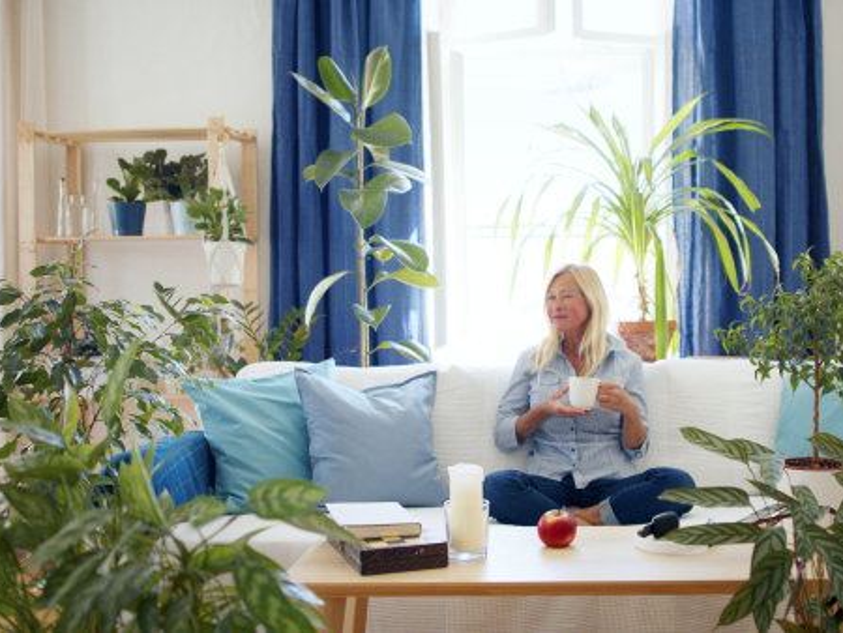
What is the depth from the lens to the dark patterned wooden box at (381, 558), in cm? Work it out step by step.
Opposite edges: (332, 547), (448, 544)
Actual span parallel to the image plane ≈ 19.5 cm
Span in the image = √((448 − 332)² + (547 − 544)²) = 116 px
Focal length ≈ 920 px
Depth = focal length × actual span / span in the image = 920 × 19.5 / 116 = 154.7 cm
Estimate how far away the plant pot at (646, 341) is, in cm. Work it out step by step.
Opposite edges: (618, 335), (678, 335)
Actual span parallel to the image plane ≈ 20.1 cm
Span in the image = 678 − 618 = 60 px
Depth = focal length × actual span / span in the image = 920 × 20.1 / 60 = 308.2 cm
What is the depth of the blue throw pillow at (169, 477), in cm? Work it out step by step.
Opposite edges: (110, 466), (204, 436)
Actual span parallel to the image plane ≈ 24.0 cm
Span in the image = √((204 − 110)² + (466 − 436)²) = 99 px
Depth = focal length × actual span / span in the image = 920 × 24.0 / 99 = 223.0 cm
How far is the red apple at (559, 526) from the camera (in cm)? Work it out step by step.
Opposite edges: (537, 528), (577, 528)
Actual span parallel to the image plane ≈ 7.4 cm
Span in the image = 577 − 537 = 40 px
Depth = focal length × actual span / span in the image = 920 × 7.4 / 40 = 170.2 cm
